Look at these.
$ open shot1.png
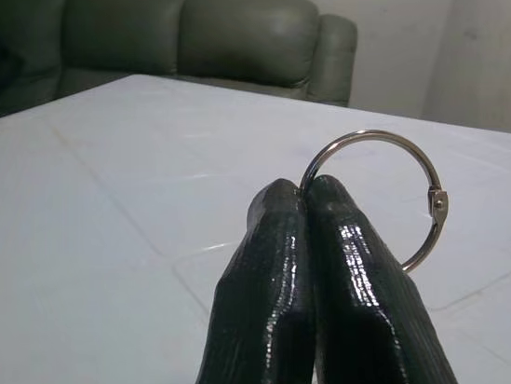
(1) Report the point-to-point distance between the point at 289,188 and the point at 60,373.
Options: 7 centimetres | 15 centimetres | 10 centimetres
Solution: 15 centimetres
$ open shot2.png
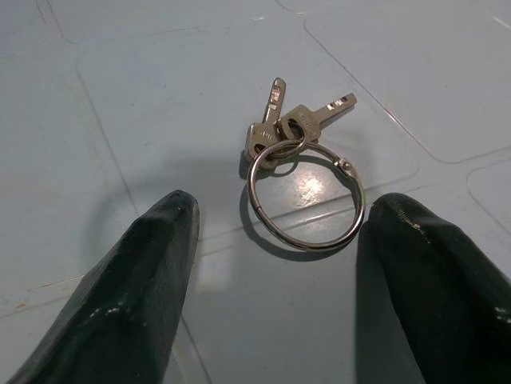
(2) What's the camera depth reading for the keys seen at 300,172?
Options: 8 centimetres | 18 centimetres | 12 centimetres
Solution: 12 centimetres
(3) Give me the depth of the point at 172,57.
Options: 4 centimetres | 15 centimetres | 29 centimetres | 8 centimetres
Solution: 15 centimetres
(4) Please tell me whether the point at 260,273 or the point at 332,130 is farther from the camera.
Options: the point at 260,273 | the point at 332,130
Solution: the point at 332,130
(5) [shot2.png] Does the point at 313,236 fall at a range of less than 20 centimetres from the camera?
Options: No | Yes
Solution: Yes
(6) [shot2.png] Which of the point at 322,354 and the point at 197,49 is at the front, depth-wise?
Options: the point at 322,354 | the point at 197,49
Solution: the point at 322,354
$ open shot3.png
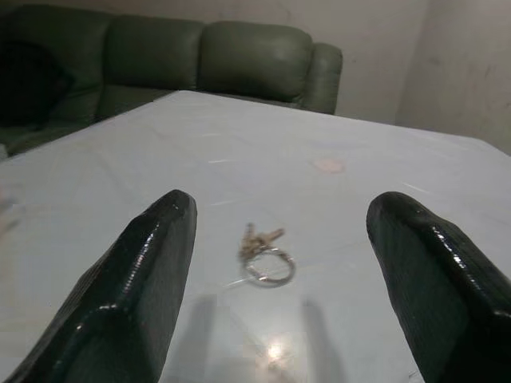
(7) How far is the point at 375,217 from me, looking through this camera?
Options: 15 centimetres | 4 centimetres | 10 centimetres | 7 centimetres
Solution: 10 centimetres
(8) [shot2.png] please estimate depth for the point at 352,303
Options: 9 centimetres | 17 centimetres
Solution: 9 centimetres
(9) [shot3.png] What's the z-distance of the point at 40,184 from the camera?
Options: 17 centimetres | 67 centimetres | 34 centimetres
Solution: 34 centimetres
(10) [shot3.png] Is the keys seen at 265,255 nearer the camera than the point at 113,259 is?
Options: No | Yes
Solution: No
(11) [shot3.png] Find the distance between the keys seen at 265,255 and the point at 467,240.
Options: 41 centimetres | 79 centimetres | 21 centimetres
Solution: 21 centimetres
